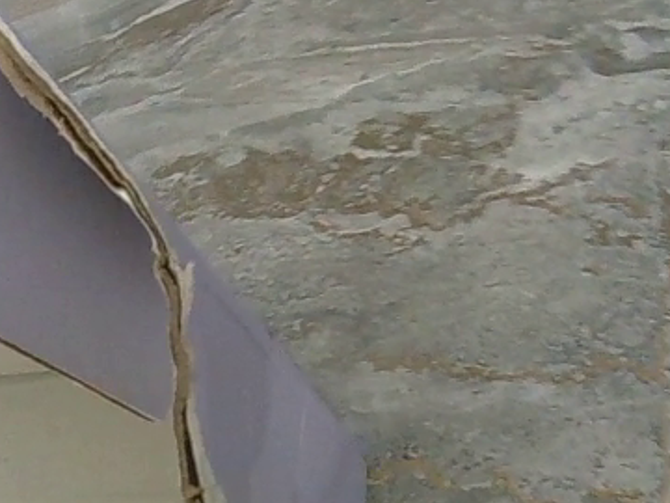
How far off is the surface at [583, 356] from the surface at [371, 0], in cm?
14.8 centimetres
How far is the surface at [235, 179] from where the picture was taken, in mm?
243 millimetres
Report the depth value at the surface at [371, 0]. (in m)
0.271 metres
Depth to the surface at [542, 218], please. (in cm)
21.6 centimetres
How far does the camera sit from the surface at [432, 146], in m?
0.235 metres
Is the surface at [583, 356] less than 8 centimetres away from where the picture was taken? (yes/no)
No
